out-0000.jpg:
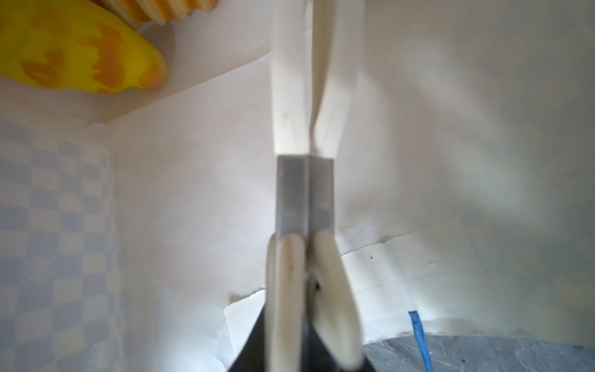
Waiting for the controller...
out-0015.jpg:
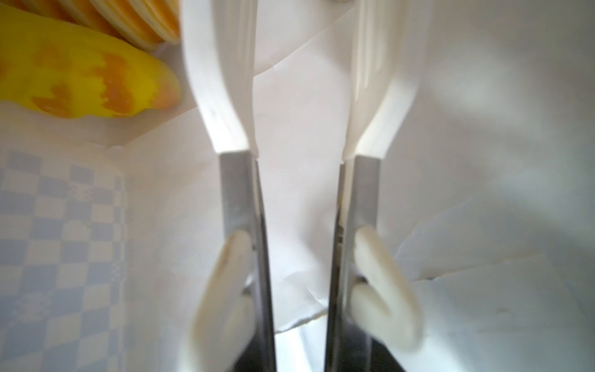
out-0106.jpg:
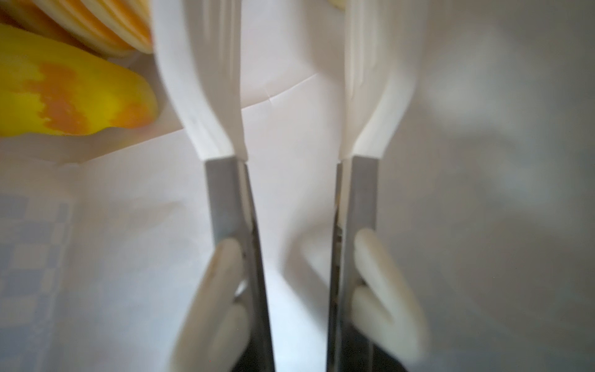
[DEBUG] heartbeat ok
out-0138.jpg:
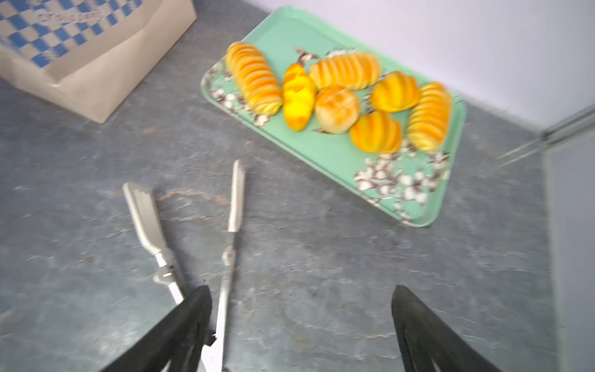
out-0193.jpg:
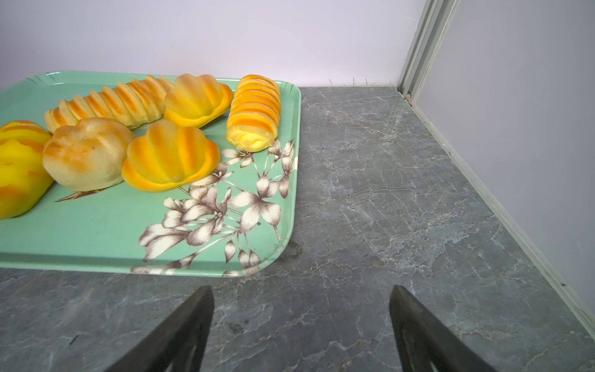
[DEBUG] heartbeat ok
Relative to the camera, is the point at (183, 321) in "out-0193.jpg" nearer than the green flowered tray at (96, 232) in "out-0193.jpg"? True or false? True.
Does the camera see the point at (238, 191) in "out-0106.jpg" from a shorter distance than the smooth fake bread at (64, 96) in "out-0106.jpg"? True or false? True.
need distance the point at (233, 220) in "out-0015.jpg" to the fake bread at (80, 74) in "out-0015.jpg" They're about 18.0 centimeters apart.
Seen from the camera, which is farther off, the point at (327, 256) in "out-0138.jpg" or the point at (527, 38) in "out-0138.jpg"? The point at (527, 38) in "out-0138.jpg" is farther.
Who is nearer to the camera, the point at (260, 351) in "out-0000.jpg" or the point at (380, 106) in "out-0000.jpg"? The point at (260, 351) in "out-0000.jpg", I think.
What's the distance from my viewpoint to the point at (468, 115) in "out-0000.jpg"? It's roughly 14.9 centimeters from the lens.
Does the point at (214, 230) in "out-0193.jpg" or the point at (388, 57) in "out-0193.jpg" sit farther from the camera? The point at (388, 57) in "out-0193.jpg", by depth.
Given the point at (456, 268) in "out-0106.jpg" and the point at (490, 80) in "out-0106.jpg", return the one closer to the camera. The point at (490, 80) in "out-0106.jpg", by the look of it.
